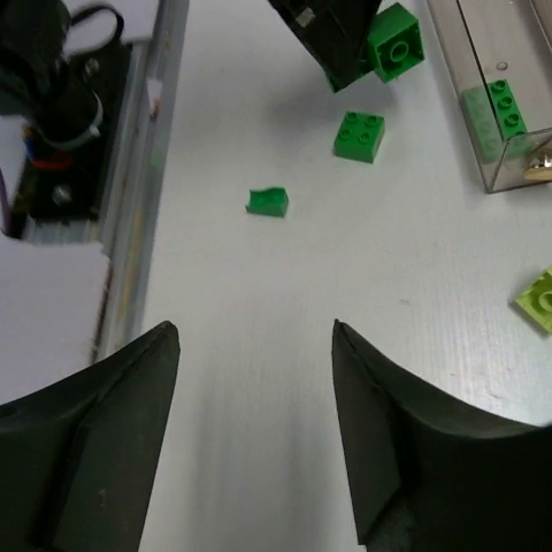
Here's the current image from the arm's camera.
Quick check: width of the small green lego seen at (x=359, y=137) in inches?
Answer: 1.3 inches
